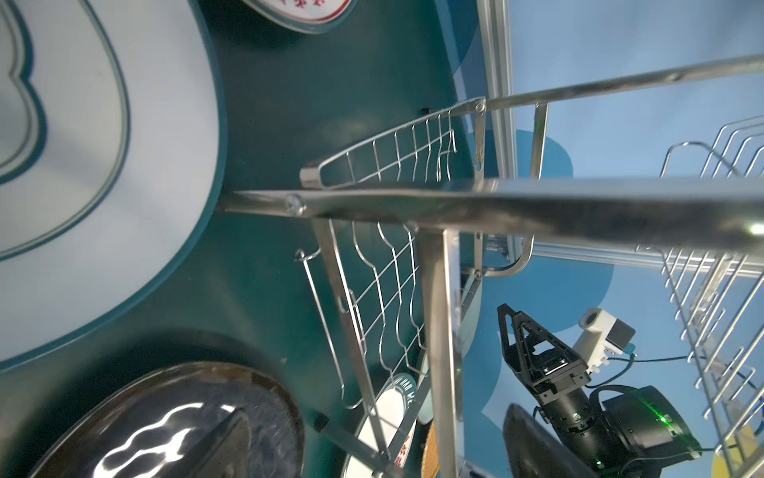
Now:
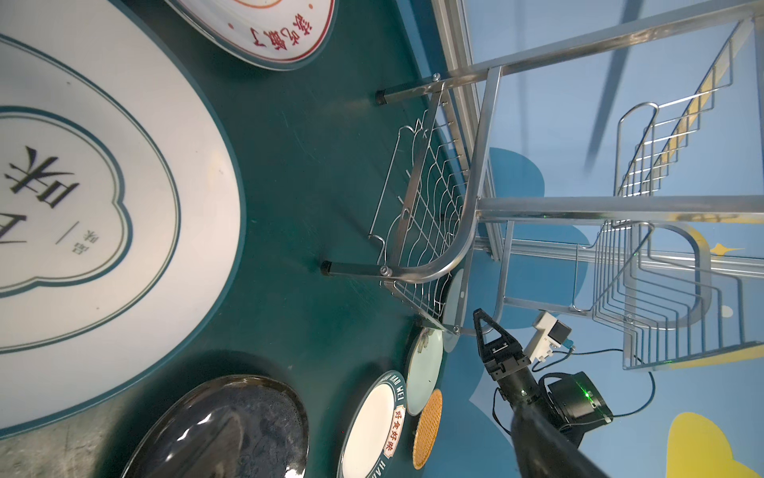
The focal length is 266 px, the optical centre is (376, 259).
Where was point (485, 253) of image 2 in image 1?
[500, 254]
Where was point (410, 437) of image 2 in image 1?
[419, 449]
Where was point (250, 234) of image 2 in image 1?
[235, 181]
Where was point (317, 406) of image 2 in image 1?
[315, 411]
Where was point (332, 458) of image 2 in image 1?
[331, 474]
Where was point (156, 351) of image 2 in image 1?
[81, 316]
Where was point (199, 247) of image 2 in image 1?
[156, 176]
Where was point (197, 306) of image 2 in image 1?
[149, 259]
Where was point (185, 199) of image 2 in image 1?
[135, 102]
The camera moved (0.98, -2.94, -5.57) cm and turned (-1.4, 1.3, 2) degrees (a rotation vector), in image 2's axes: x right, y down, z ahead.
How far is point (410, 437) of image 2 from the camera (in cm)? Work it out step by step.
Same point in image 1: (419, 449)
Lens distortion: small, but non-square pixels can throw off triangulation
Estimated depth ~ 63.4 cm
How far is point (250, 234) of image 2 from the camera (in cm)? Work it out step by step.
Same point in image 1: (235, 181)
Lens distortion: small
Without the rotation = (235, 181) rotated by (1.4, -1.3, -2) degrees = (223, 178)
Parallax in y = 178 - 234 = -56 px
Pixels from centre = 178 - 259 = -81 px
Depth = (focal length * move down - pixels from centre * move ahead) / parallax = (266 * (-2.94) - (-81) * (-5.57)) / (-56) = (-782.04 - 451.17) / (-56) = -1233.21 / (-56) = 22.0 cm
